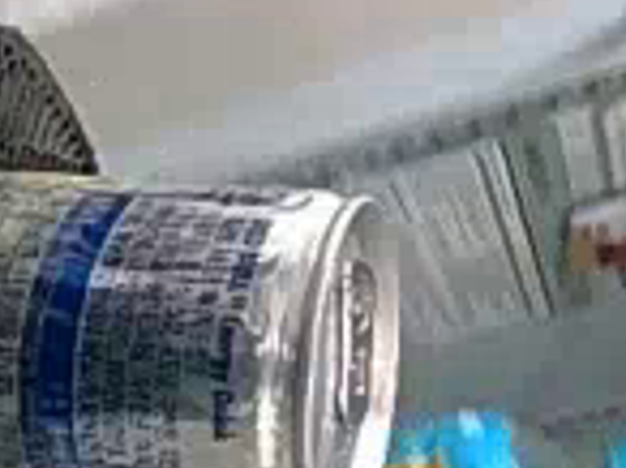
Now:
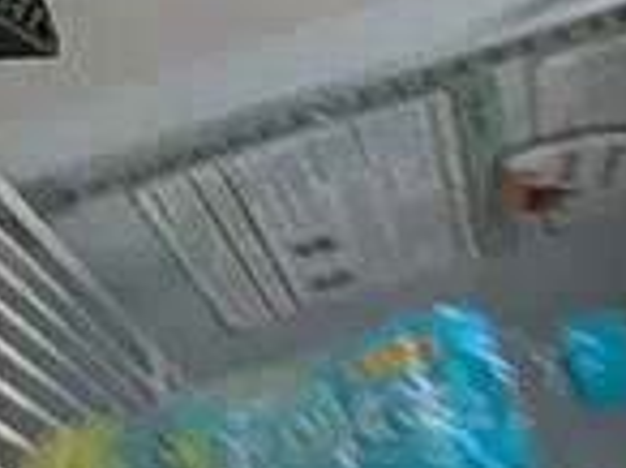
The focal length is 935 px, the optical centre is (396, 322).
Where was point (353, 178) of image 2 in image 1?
[397, 234]
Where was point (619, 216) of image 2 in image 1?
out of view
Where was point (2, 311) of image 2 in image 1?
out of view
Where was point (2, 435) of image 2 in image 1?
out of view
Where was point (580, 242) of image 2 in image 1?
out of view
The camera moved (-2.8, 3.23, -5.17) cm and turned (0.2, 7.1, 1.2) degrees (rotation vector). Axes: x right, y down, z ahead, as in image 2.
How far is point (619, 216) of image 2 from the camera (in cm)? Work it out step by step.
Match in image 1: out of view, so can't triangulate
Estimated depth ≈ 49.5 cm
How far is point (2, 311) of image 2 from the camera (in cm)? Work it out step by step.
Match in image 1: out of view, so can't triangulate
Estimated depth ≈ 33.3 cm
